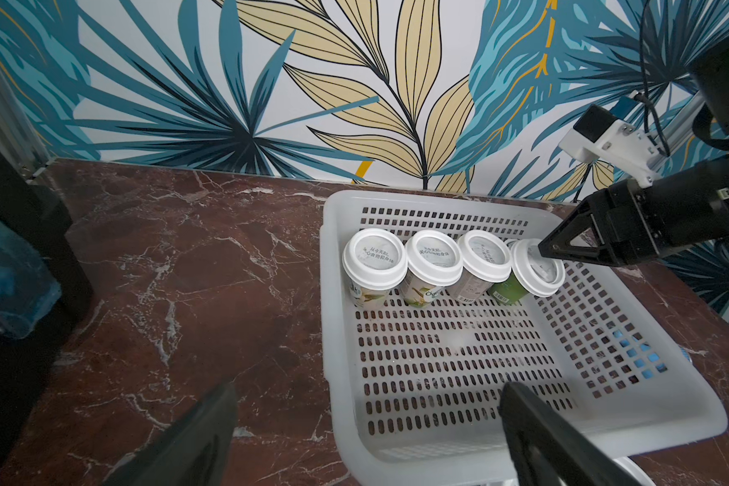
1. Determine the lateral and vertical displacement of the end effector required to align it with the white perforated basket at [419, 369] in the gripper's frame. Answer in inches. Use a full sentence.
To center the white perforated basket at [419, 369] on the tool axis, the gripper moves 2.3 inches right and 6.9 inches down.
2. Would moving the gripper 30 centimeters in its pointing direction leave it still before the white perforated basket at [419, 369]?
No
